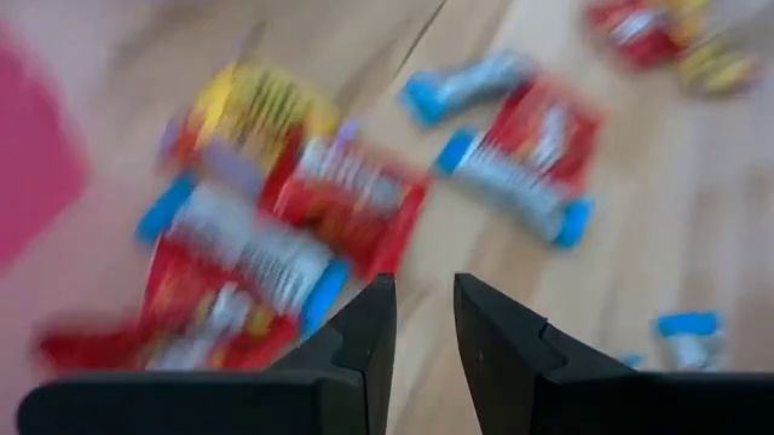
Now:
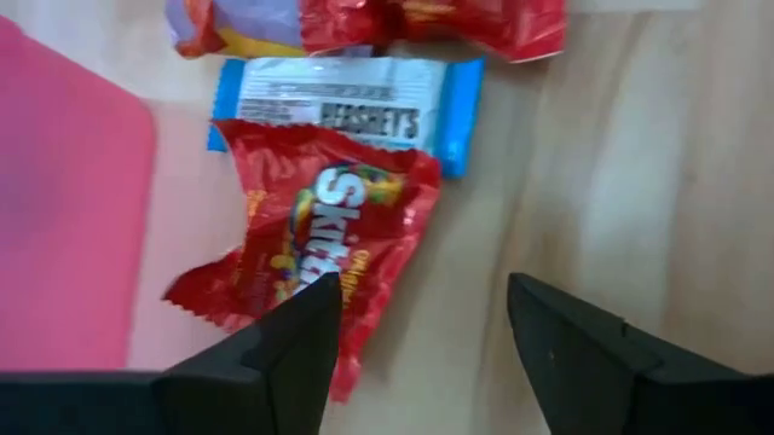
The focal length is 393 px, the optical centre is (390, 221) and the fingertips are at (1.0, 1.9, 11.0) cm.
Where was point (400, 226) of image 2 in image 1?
[260, 349]
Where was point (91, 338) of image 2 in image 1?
out of view
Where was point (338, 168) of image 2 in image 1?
[238, 289]
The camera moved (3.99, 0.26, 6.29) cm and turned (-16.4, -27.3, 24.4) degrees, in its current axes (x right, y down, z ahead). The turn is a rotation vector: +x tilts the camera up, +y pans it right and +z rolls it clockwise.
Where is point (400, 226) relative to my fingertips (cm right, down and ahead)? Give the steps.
Match in image 1: (260, 349)
Lens distortion: small
Corrected for the turn = (260, 349) rotated by (16.4, 27.3, -24.4) degrees = (487, 233)
Parallax in x = 487 - 400 = 87 px
Pixels from centre = 487 - 390 = 97 px
Depth = (focal length · move right - pixels from centre · move ahead) / parallax = (393 · 3.99 - 97 · 6.29) / 87 = (1568.07 - 610.13) / 87 = 957.94 / 87 = 11.0 cm
Right of the camera = (x - centre x) · depth / focal length = (400 - 390) · 11.0 / 393 = 0.3 cm
Down from the camera = (y - centre y) · depth / focal length = (226 - 221) · 11.0 / 393 = 0.1 cm
Offset = (right, down, depth) - fingertips = (0.3, 0.1, 11.0) - (1.0, 1.9, 11.0) = (-0.7, -1.8, 0.0) cm
If I closed now, would that point be between the fingertips? maybe
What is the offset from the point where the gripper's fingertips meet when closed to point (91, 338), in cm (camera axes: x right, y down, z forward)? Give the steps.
Match in image 1: out of view, so can't triangulate
Depth by eye ≈ 13.8 cm
Right of the camera ≈ -10.7 cm
Down from the camera ≈ 4.2 cm
Offset = (right, down, depth) - fingertips = (-10.7, 4.2, 13.8) - (1.0, 1.9, 11.0) = (-11.7, 2.3, 2.8) cm
If I closed now, would that point be between the fingertips? no
